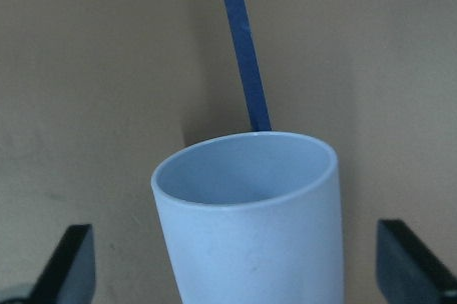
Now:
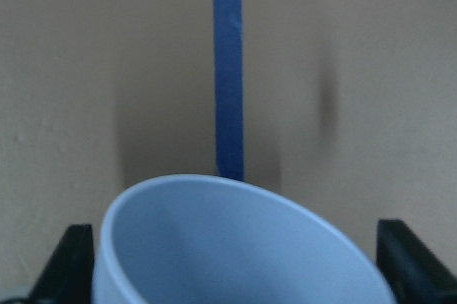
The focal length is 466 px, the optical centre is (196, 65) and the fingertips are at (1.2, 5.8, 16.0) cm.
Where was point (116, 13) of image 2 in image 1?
[164, 37]
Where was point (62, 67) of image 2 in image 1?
[135, 80]
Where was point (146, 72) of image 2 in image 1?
[191, 72]
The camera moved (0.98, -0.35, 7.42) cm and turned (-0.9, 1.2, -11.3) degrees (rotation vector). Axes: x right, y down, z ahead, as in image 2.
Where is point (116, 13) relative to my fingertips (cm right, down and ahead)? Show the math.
Same point in image 1: (164, 37)
Lens distortion: small
With the camera's turn undone = (164, 37) rotated by (0.9, -1.2, 11.3) degrees = (161, 23)
Parallax in x = 161 − 116 = 45 px
Pixels from centre = 161 − 196 = -35 px
Depth = (focal length × move right − pixels from centre × move ahead) / parallax = (466 × 0.98 − (-35) × 7.42) / 45 = (456.68 − (-259.7)) / 45 = 716.38 / 45 = 15.9 cm
Right of the camera = (x − centre x) × depth / focal length = (116 − 196) × 15.9 / 466 = -2.7 cm
Down from the camera = (y − centre y) × depth / focal length = (13 − 65) × 15.9 / 466 = -1.8 cm
From the fingertips = (right, down, depth) − fingertips = (-2.7, -1.8, 15.9) − (1.2, 5.8, 16.0) = (-3.9, -7.6, -0.1) cm
Between the fingers? no
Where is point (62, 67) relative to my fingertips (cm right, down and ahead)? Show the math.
Same point in image 1: (135, 80)
Lens distortion: small
With the camera's turn undone = (135, 80) rotated by (0.9, -1.2, 11.3) degrees = (124, 60)
Parallax in x = 124 − 62 = 62 px
Pixels from centre = 124 − 196 = -72 px
Depth = (focal length × move right − pixels from centre × move ahead) / parallax = (466 × 0.98 − (-72) × 7.42) / 62 = (456.68 − (-534.24)) / 62 = 990.92 / 62 = 16.0 cm
Right of the camera = (x − centre x) × depth / focal length = (62 − 196) × 16.0 / 466 = -4.6 cm
Down from the camera = (y − centre y) × depth / focal length = (67 − 65) × 16.0 / 466 = 0.1 cm
From the fingertips = (right, down, depth) − fingertips = (-4.6, 0.1, 16.0) − (1.2, 5.8, 16.0) = (-5.8, -5.7, 0.0) cm
Between the fingers? no
